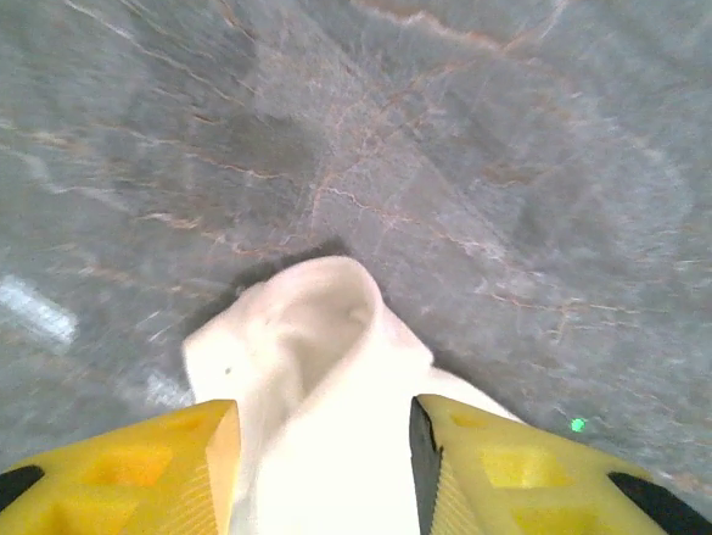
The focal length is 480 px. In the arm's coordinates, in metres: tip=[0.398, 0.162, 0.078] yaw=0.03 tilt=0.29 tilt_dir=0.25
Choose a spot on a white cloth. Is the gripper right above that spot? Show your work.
White cloth: pixel (335, 339)
Going straight down, the gripper lands at: (268, 282)
Gap right in the picture ≈ 0.018 m
Gap up in the picture ≈ -0.018 m
Picture right, in the arm's axes = (cos(yaw), sin(yaw)) = (cos(0.03), sin(0.03)) = (1.000, 0.030)
Picture up, in the arm's axes = (-sin(yaw), cos(yaw)) = (-0.030, 1.000)
Move = gap right × picture right + gap up × picture up = 0.018 × (1.000, 0.030) + (-0.018) × (-0.030, 1.000) = (0.019, -0.017) m
Goal = tip + move = (0.398, 0.162) + (0.019, -0.017) = (0.417, 0.145) m
Distance to move = √(0.019² + (-0.017)²) = 0.025 m
Lined up (within 0.02 m)? 0.025 ≥ 0.02, so no
